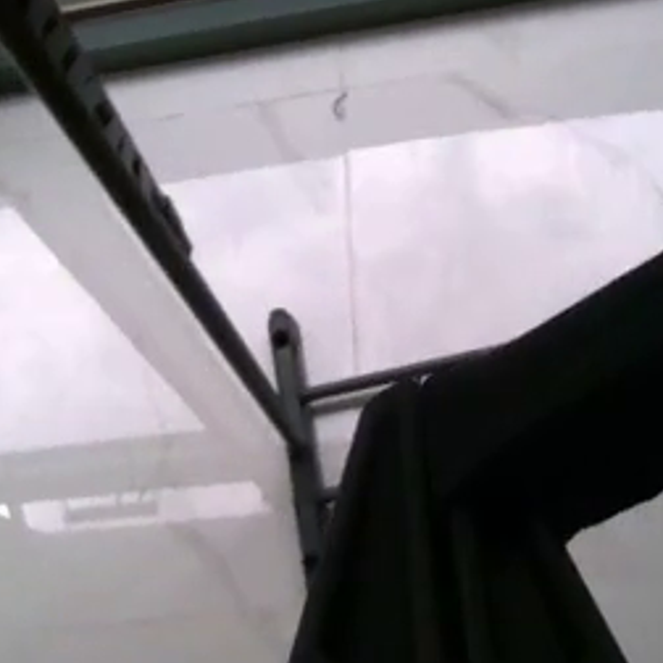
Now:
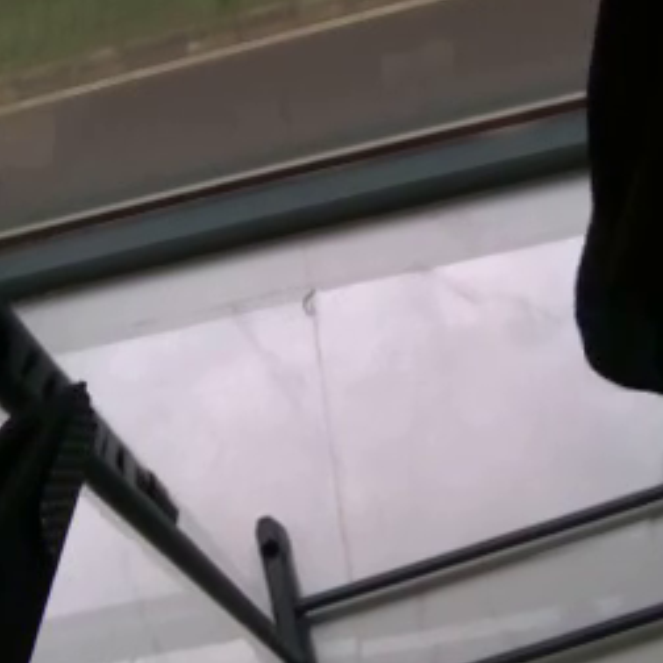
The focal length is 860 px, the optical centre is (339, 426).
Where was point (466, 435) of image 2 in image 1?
[486, 246]
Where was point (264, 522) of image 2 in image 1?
[277, 313]
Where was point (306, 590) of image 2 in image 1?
[313, 380]
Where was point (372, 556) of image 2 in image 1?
[381, 355]
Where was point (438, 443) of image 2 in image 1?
[456, 252]
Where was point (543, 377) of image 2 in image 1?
[569, 195]
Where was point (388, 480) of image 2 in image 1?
[403, 284]
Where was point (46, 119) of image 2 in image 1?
out of view
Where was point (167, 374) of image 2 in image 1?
[191, 169]
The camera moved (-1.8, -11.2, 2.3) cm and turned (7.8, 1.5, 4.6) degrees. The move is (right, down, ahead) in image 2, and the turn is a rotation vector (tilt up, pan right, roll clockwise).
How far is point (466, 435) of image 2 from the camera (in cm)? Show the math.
Same point in image 1: (486, 246)
Lens distortion: small
Without the rotation = (486, 246) rotated by (-7.8, -1.5, -4.6) degrees = (450, 356)
Parallax in y = 356 - 435 = -79 px
Pixels from centre = 356 - 426 = -70 px
Depth = (focal length × move down - pixels from centre × move ahead) / parallax = (860 × (-11.2) - (-70) × 2.3) / (-79) = (-9632 - (-161)) / (-79) = -9471 / (-79) = 119.9 cm
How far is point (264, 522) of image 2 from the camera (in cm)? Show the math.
Same point in image 1: (277, 313)
Lens distortion: small
Without the rotation = (277, 313) rotated by (-7.8, -1.5, -4.6) degrees = (251, 437)
Parallax in y = 437 - 522 = -85 px
Pixels from centre = 437 - 426 = 11 px
Depth = (focal length × move down - pixels from centre × move ahead) / parallax = (860 × (-11.2) - 11 × 2.3) / (-85) = (-9632 - 25.3) / (-85) = -9657.3 / (-85) = 113.6 cm
